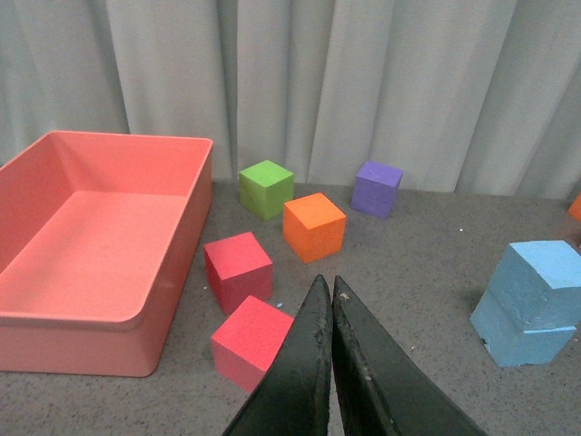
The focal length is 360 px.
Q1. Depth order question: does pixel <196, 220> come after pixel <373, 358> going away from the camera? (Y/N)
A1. Y

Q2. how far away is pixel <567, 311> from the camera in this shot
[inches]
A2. 12.8

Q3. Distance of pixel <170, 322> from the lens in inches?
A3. 15.1

